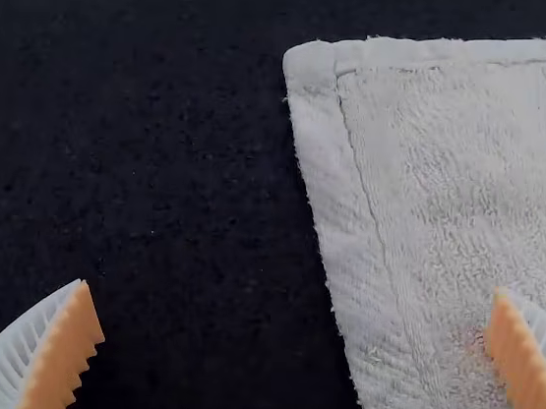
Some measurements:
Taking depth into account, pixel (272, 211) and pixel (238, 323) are 2.6 cm apart.
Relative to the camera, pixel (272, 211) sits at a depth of 12.1 cm.
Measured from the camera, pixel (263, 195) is 12.3 cm away.
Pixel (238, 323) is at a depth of 11.0 cm.
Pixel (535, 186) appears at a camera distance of 12.5 cm.
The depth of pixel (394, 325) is 11.0 cm.
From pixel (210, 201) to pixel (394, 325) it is 4.9 cm.
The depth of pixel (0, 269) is 11.3 cm.
